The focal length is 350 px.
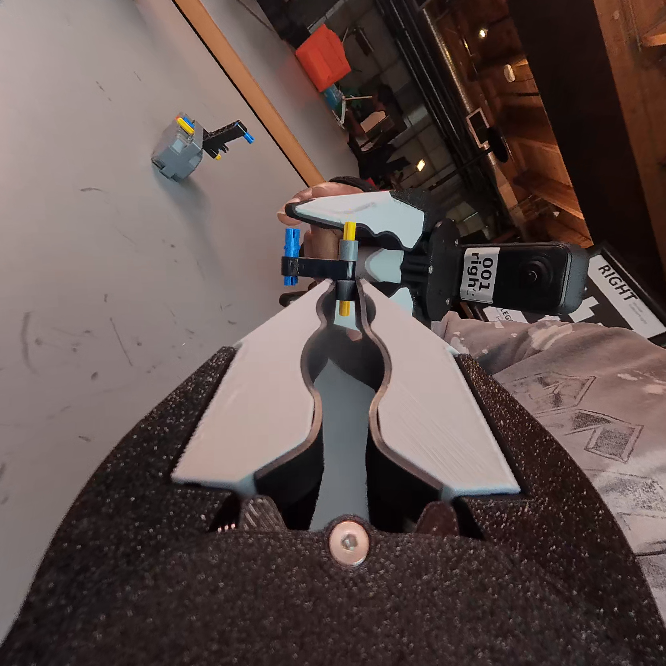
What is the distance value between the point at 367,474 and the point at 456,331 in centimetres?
22.2

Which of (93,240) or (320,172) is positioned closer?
(93,240)

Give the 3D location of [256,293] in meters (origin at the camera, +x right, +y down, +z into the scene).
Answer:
(-0.067, -0.036, 0.310)

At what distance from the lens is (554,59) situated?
10.504 feet

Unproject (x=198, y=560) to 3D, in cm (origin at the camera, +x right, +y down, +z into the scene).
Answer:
(-1.9, 3.2, 5.2)

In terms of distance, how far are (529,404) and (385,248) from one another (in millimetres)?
222

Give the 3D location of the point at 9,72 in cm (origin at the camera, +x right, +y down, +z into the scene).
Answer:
(-18.3, -14.8, 19.8)

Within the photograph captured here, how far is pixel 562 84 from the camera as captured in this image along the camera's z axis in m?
3.299

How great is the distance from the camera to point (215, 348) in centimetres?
23.1

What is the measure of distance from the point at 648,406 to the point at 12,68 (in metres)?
0.488

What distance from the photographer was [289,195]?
531mm

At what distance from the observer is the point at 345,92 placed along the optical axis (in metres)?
4.451

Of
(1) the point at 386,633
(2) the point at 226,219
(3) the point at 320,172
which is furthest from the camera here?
(3) the point at 320,172

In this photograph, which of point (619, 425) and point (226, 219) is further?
point (226, 219)

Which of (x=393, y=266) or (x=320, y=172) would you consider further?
(x=320, y=172)

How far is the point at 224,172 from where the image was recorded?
0.374m

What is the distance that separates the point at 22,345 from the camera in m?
0.141

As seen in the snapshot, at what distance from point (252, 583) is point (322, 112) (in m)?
1.550

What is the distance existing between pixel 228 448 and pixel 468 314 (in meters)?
0.808

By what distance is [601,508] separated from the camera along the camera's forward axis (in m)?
0.060

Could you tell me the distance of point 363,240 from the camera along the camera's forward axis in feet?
0.697

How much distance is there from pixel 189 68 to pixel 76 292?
428 millimetres

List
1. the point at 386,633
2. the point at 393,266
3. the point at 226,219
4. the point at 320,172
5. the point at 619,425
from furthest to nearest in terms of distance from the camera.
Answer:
the point at 320,172, the point at 226,219, the point at 619,425, the point at 393,266, the point at 386,633
